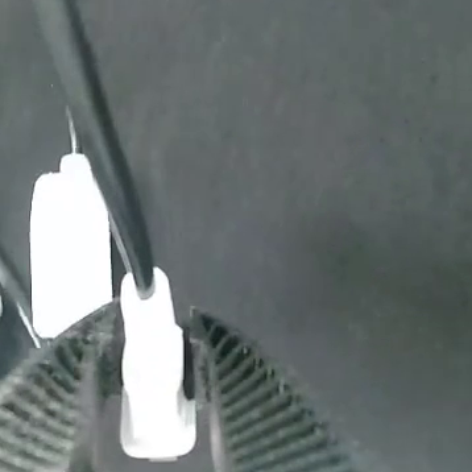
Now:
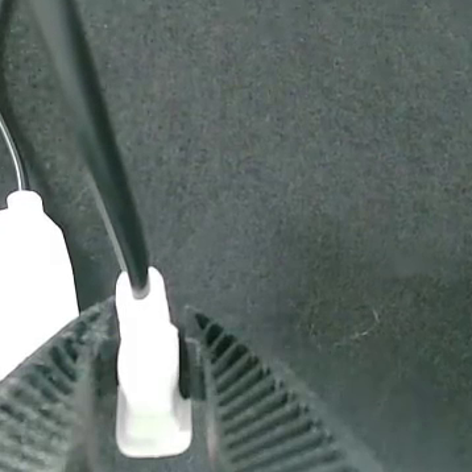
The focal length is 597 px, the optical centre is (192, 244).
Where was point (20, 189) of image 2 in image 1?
[73, 151]
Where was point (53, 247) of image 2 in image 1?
[96, 216]
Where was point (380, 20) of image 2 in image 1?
[431, 37]
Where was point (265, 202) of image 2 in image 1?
[294, 196]
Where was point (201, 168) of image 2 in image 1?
[240, 154]
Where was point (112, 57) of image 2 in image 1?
[171, 28]
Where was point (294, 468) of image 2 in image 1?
on the gripper
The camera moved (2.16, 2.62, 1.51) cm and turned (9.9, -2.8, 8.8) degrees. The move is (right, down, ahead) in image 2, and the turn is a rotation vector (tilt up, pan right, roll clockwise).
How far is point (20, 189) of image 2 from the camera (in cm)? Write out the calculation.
Same point in image 1: (73, 151)
Lens distortion: small
Corrected for the turn = (73, 151) rotated by (-9.9, 2.8, -8.8) degrees = (99, 272)
Parallax in y = 272 - 189 = 83 px
Pixels from centre = 272 - 244 = 28 px
Depth = (focal length · move down - pixels from centre · move ahead) / parallax = (597 · 2.62 - 28 · 1.51) / 83 = (1564.14 - 42.28) / 83 = 1521.86 / 83 = 18.3 cm
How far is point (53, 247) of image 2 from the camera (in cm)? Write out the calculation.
Same point in image 1: (96, 216)
Lens distortion: small
Corrected for the turn = (96, 216) rotated by (-9.9, 2.8, -8.8) degrees = (130, 332)
Parallax in y = 332 - 247 = 85 px
Pixels from centre = 332 - 244 = 88 px
Depth = (focal length · move down - pixels from centre · move ahead) / parallax = (597 · 2.62 - 88 · 1.51) / 85 = (1564.14 - 132.88) / 85 = 1431.26 / 85 = 16.8 cm
